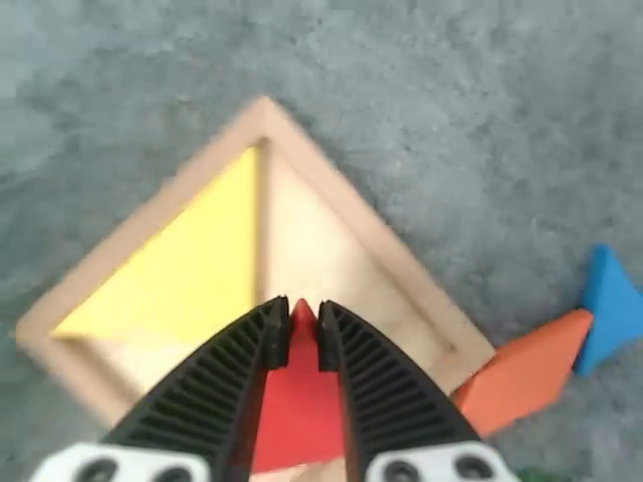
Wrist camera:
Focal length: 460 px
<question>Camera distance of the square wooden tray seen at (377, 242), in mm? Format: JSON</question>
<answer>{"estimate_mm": 163}</answer>
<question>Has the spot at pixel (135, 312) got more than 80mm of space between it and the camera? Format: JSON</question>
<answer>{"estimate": true}</answer>
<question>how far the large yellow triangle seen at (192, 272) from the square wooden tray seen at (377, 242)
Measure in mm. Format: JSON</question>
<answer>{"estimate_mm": 67}</answer>
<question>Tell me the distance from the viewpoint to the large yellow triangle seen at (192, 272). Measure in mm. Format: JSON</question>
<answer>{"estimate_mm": 162}</answer>
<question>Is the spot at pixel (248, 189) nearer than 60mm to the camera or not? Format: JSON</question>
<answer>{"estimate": false}</answer>
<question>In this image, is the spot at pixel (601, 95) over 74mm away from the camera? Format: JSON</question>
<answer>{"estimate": true}</answer>
